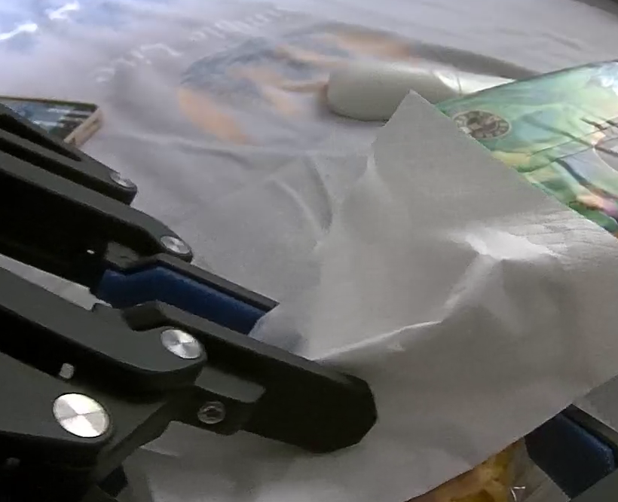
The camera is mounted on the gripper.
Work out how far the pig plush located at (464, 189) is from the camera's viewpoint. I can't tell, because I don't see any pig plush.
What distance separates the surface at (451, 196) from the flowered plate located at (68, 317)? This image doesn't seem to have a flowered plate in it.
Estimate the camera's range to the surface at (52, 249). About 0.112m.
